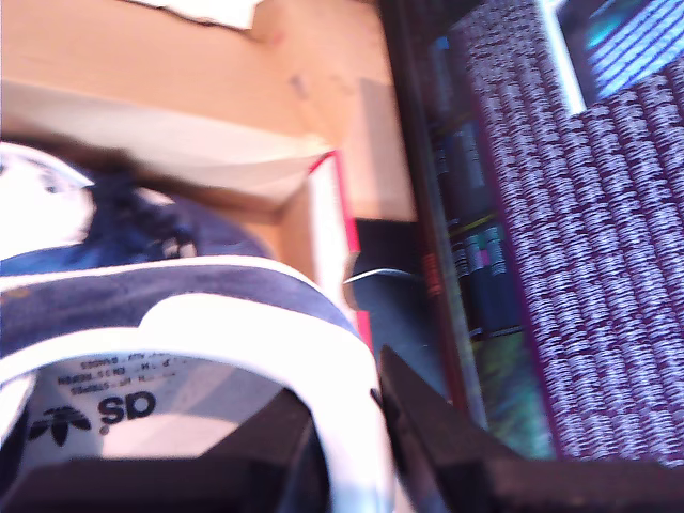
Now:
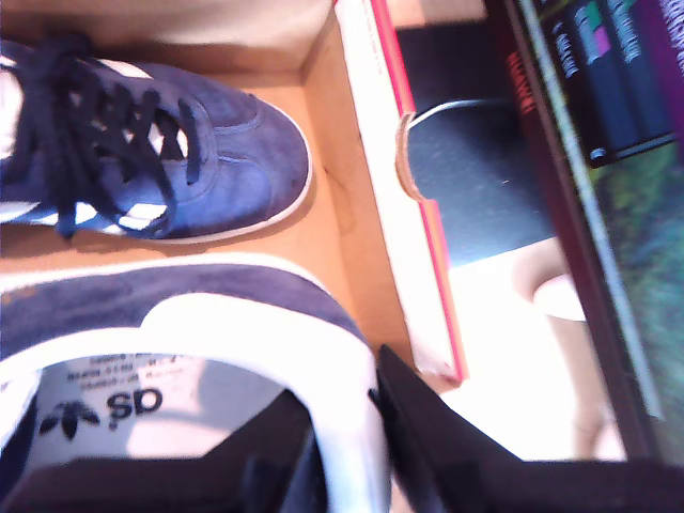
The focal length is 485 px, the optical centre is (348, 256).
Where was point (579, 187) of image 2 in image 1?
[465, 354]
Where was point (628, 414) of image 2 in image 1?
out of view
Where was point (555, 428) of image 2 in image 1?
out of view
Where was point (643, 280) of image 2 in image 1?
[502, 430]
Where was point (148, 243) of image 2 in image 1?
hidden
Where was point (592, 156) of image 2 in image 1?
[474, 333]
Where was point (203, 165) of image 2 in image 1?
hidden
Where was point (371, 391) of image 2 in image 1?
moved
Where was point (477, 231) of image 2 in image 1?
hidden
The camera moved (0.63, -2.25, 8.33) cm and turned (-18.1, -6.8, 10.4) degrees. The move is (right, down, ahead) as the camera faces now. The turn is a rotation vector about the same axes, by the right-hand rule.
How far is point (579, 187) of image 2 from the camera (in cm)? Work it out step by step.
Match in image 1: (465, 354)
Lens distortion: small
Without the rotation = (465, 354) rotated by (18.1, 6.8, -10.4) degrees = (529, 172)
Parallax in x = 529 − 579 = -50 px
Pixels from centre = 529 − 348 = 181 px
Depth = (focal length × move right − pixels from centre × move ahead) ÷ parallax = (485 × 0.63 − 181 × 8.33) ÷ (-50) = (305.55 − 1507.73) ÷ (-50) = -1202.18 ÷ (-50) = 24.0 cm
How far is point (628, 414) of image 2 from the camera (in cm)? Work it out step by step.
Match in image 1: out of view, so can't triangulate
Estimated depth ≈ 25.7 cm
